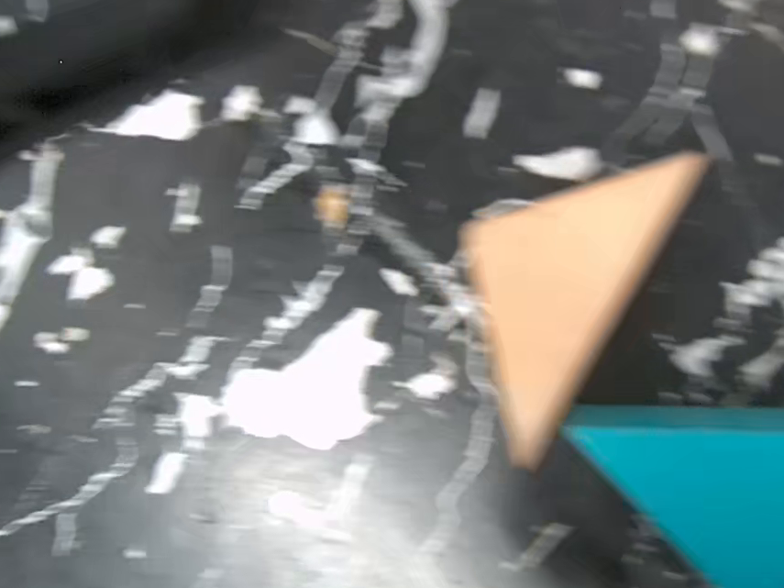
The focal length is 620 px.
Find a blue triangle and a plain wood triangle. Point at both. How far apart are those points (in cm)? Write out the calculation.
Blue triangle: pixel (764, 488), depth ≈ 9.7 cm
Plain wood triangle: pixel (562, 259), depth ≈ 10.4 cm
Gap across the image ≈ 4.6 cm
Depth gap = 10.4 − 9.7 = 0.7 cm
Total distance = √(gap across the image² + depth gap²) = √(4.6² + 0.7²) = 4.7 cm
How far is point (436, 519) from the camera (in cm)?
13.9
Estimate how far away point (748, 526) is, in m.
0.098
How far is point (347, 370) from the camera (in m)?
0.143
